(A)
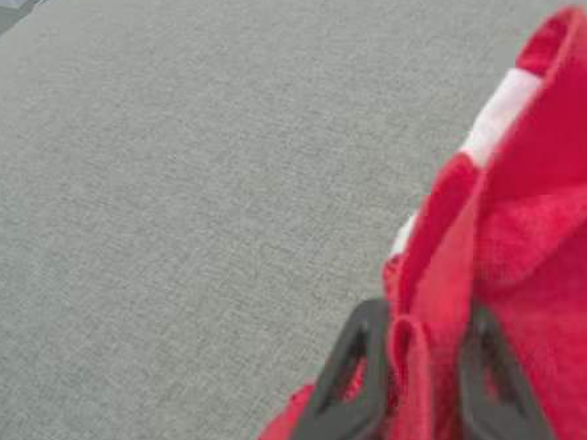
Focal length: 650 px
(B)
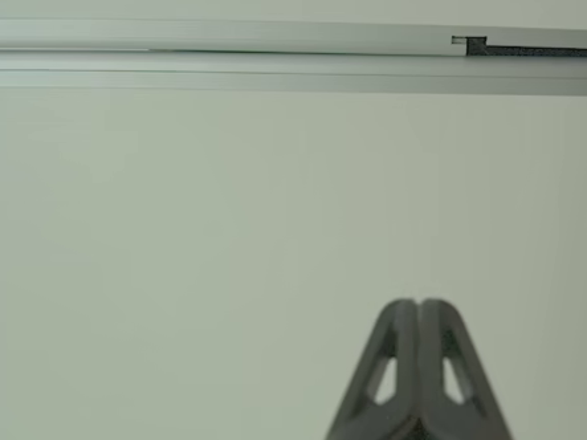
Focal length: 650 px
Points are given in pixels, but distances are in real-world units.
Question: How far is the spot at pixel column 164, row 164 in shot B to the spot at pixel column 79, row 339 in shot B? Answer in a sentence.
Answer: The estimated distance from the spot at pixel column 79, row 339 in shot B to the spot at pixel column 164, row 164 in shot B is 0.321 m.

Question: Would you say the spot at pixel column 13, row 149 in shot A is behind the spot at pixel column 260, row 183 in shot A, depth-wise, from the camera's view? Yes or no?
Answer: yes

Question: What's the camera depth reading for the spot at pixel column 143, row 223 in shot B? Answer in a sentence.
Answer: From where the picture was taken, the spot at pixel column 143, row 223 in shot B is about 0.824 m away.

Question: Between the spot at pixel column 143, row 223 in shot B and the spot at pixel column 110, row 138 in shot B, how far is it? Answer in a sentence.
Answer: A straight line from the spot at pixel column 110, row 138 in shot B to the spot at pixel column 143, row 223 in shot B would be 0.107 m long.

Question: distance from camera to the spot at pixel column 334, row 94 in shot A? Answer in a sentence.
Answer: Relative to the camera, the spot at pixel column 334, row 94 in shot A sits at a depth of 0.291 m.

